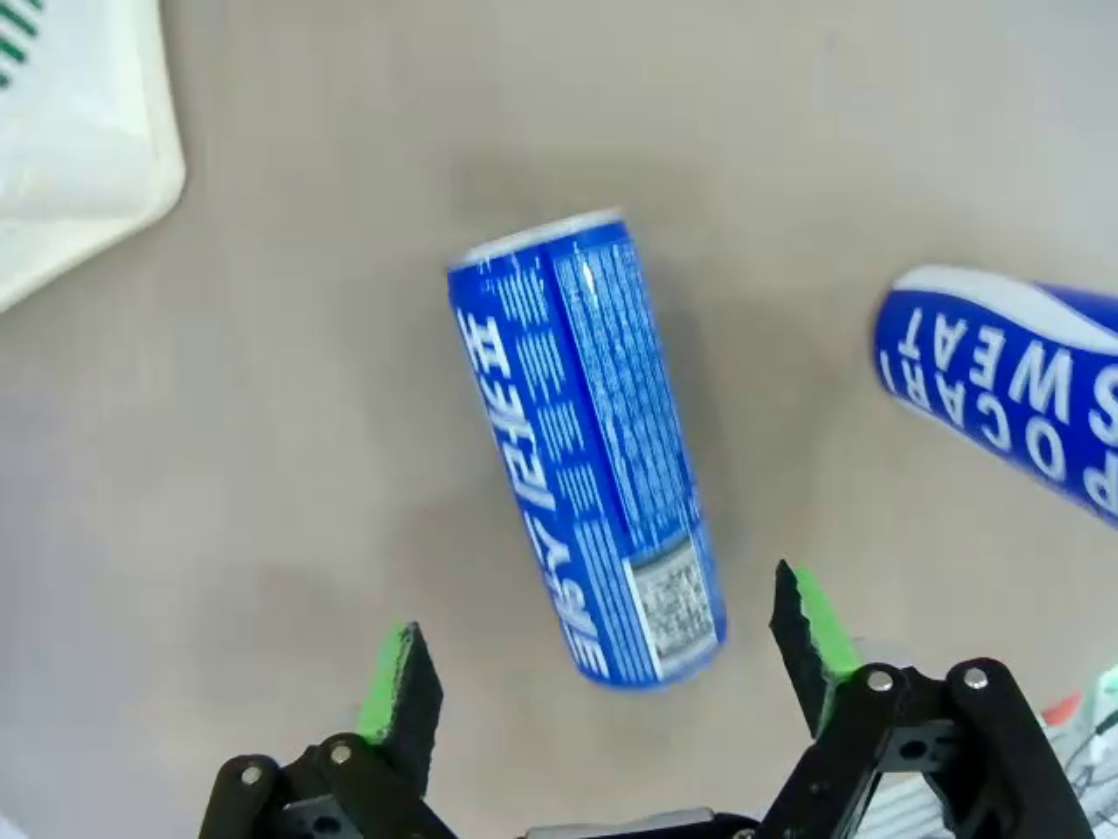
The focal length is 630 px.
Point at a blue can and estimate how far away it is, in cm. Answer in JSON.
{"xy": [549, 301], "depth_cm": 14.7}
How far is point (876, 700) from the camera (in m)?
0.08
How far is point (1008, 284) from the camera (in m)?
0.14
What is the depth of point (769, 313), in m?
0.20
